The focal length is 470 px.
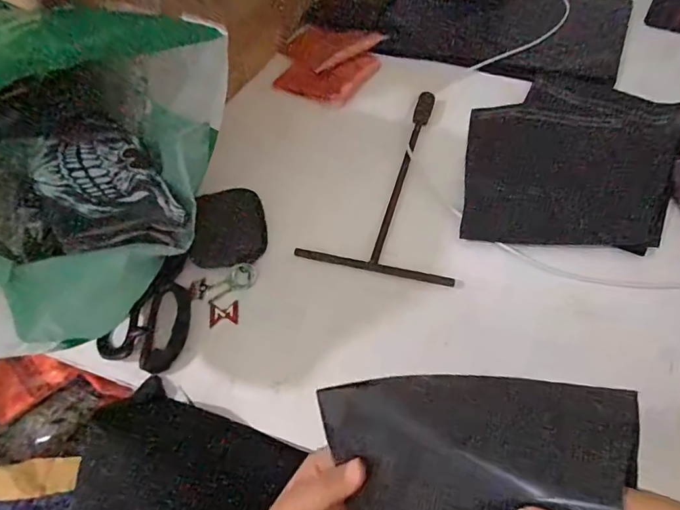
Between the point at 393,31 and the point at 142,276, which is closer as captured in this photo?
the point at 142,276

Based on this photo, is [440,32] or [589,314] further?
[440,32]

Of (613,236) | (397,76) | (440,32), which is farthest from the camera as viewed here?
(440,32)

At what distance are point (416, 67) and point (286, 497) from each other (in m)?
0.611

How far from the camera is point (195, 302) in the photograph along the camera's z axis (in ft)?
1.671

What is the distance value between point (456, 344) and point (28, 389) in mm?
703

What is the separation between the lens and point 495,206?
535mm

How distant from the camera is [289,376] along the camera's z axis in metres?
0.458

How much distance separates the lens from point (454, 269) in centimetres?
50.1

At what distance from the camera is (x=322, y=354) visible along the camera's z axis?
46.4 centimetres

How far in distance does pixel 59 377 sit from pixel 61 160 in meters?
0.476

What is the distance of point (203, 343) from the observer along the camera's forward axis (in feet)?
1.597

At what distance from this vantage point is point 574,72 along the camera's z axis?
26.17 inches

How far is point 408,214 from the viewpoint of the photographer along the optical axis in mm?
547

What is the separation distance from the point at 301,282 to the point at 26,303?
24.2 cm

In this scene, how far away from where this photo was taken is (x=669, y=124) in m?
0.555

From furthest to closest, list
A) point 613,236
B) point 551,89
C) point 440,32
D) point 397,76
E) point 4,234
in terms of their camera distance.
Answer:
point 440,32 > point 397,76 > point 551,89 > point 613,236 > point 4,234

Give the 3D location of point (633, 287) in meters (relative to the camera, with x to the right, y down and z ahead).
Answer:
(0.309, 0.034, 0.467)

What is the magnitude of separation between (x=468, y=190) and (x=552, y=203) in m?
0.098

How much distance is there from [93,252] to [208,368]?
151mm

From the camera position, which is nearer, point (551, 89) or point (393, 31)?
point (551, 89)

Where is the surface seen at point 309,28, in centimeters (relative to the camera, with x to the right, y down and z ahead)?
(-4.8, -36.9, 76.7)

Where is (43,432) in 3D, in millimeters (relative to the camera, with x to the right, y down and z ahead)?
(-458, 277, 765)
